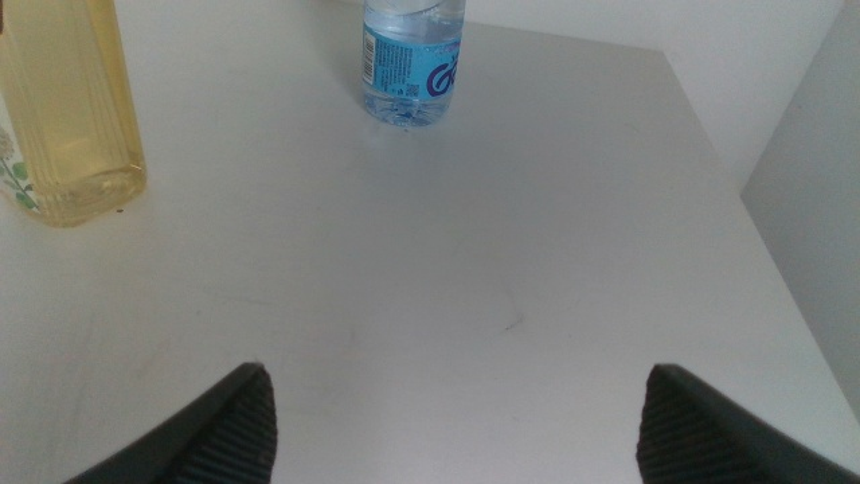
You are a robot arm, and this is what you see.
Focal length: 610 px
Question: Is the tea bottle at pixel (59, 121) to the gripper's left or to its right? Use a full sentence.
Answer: With respect to the fingers, the tea bottle at pixel (59, 121) is located on the left.

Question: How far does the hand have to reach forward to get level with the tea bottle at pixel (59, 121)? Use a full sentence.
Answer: The approach depth from the fingertips to the tea bottle at pixel (59, 121) is about 7.2 inches.

